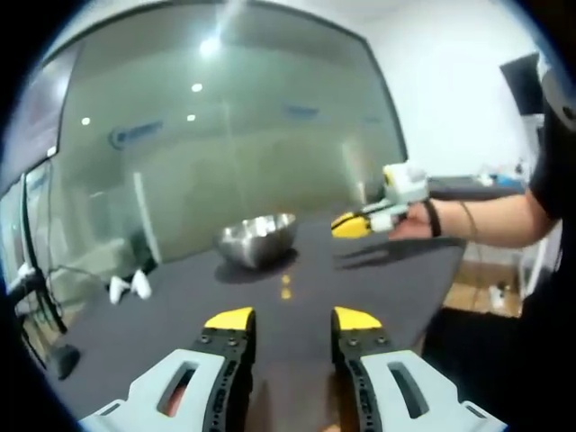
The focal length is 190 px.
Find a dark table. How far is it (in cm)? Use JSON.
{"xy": [180, 315], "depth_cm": 25.8}
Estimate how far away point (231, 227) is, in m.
0.480
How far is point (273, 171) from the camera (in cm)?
81.7
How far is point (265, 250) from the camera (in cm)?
35.6
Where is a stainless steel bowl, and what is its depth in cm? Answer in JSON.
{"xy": [258, 238], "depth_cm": 33.6}
